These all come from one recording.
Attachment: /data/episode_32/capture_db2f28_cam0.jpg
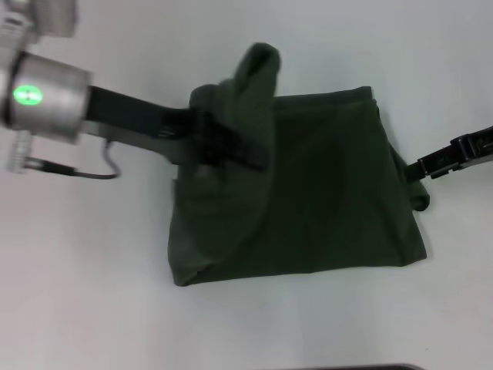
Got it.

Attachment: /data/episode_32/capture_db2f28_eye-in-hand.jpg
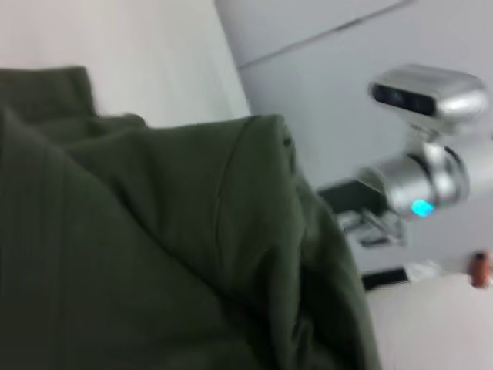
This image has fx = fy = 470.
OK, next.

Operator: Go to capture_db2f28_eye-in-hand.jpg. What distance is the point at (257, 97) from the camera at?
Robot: Approximately 770 mm
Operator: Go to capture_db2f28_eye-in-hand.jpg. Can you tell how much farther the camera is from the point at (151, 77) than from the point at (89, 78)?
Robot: Approximately 118 mm
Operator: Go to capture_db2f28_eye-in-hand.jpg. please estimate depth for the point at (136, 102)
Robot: Approximately 442 mm
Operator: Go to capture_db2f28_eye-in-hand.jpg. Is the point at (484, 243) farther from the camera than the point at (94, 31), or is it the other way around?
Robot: The point at (484, 243)
